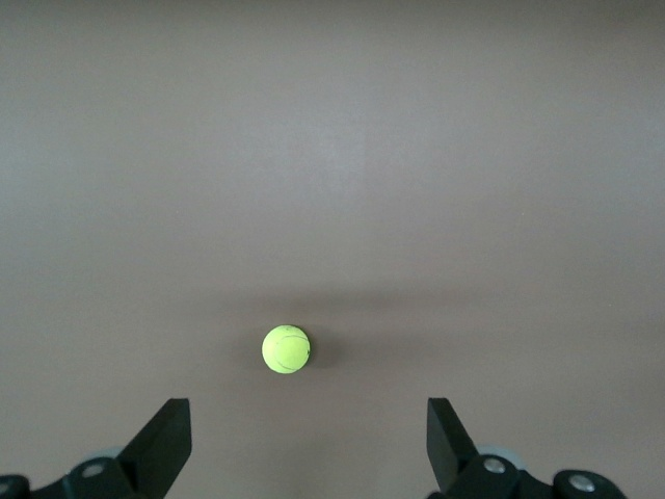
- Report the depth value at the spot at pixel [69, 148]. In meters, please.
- 0.569 meters
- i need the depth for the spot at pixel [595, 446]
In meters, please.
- 0.625 meters
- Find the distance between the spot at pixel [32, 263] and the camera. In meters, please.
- 0.590 meters
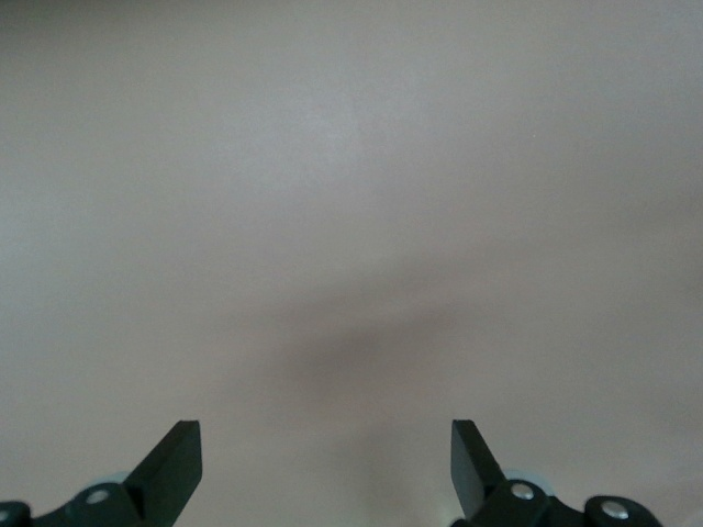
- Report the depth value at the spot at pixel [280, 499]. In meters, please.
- 0.666 meters
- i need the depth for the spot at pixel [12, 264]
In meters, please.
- 0.594 meters
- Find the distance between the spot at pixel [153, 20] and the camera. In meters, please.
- 0.536 meters
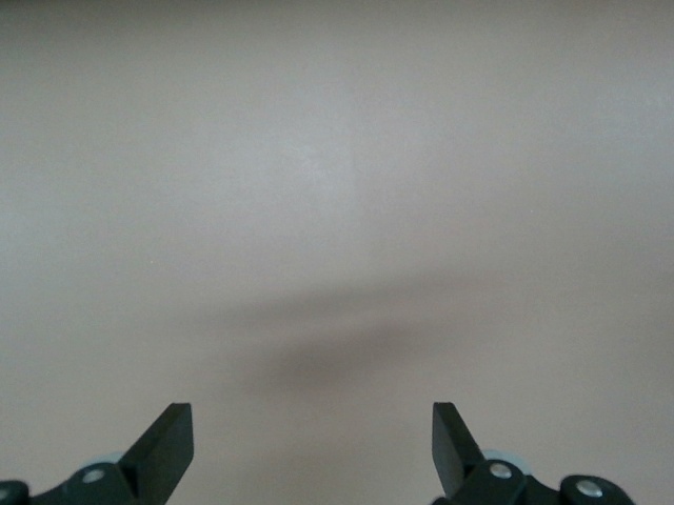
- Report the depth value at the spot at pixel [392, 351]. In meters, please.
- 0.539 meters
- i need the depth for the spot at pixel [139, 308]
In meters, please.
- 0.512 meters
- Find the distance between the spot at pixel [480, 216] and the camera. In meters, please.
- 0.525 meters
